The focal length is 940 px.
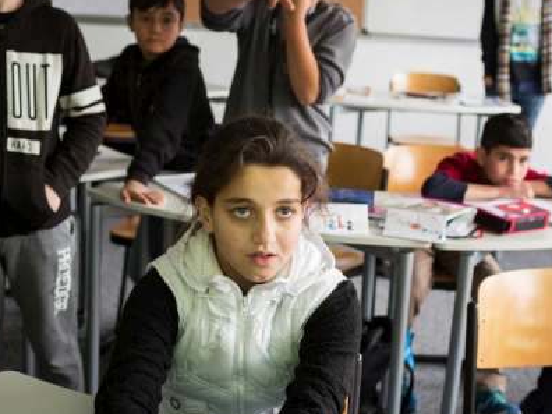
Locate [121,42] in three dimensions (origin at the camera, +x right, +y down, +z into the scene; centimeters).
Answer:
(-104, -111, 632)

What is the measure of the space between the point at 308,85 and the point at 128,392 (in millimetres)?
1299

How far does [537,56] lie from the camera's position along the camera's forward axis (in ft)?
16.9

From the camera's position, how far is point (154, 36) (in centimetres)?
282

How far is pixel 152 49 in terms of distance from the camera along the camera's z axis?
2854 mm

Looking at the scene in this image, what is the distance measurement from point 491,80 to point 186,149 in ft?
9.21

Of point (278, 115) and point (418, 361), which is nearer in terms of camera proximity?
point (278, 115)

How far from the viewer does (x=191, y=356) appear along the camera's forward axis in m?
1.46

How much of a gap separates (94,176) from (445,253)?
112 cm

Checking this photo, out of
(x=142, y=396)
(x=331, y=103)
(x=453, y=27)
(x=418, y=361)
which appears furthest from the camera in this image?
(x=453, y=27)

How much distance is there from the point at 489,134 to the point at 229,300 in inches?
60.9

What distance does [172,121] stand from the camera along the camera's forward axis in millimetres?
2568

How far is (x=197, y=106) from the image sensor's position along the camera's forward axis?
9.35 ft

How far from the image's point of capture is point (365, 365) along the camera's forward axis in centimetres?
245

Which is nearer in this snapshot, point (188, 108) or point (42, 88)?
point (42, 88)

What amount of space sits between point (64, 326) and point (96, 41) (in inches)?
175

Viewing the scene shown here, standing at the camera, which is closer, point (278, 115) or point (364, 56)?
point (278, 115)

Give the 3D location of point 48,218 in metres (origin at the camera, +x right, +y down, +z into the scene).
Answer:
(-0.50, 0.02, 2.05)

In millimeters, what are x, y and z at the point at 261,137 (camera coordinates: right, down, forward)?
(-24, -112, 1506)

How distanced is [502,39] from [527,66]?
0.72ft

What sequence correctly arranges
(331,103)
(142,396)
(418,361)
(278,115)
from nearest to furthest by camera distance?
(142,396) → (278,115) → (418,361) → (331,103)

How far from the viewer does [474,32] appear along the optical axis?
6.33 m

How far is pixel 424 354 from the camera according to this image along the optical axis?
3.49 m
